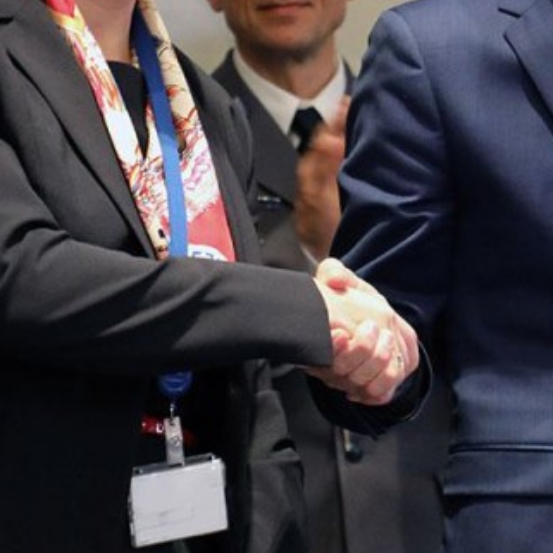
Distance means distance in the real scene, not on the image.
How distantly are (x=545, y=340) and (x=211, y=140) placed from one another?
40 cm

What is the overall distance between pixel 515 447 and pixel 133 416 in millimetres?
447

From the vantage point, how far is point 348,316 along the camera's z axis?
2.04 m

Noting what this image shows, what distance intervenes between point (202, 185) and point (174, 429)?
0.25 meters

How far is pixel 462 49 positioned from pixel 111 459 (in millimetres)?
657

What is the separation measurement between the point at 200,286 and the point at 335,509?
174 centimetres

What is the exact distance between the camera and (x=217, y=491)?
2.08 m

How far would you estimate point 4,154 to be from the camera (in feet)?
6.58

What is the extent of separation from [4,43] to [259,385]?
41 centimetres

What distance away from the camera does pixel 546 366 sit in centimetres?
231

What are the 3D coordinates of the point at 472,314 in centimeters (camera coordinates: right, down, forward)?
(20, 4, 235)

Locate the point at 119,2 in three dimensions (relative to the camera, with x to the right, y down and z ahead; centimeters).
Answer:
(-16, -27, 224)

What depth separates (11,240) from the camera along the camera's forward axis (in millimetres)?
1955

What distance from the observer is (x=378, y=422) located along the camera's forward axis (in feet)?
7.52

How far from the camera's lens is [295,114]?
405 cm

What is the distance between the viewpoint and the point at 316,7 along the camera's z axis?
4110mm

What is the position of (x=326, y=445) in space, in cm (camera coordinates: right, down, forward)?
(8, 27, 367)

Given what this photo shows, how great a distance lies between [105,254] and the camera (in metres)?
1.98
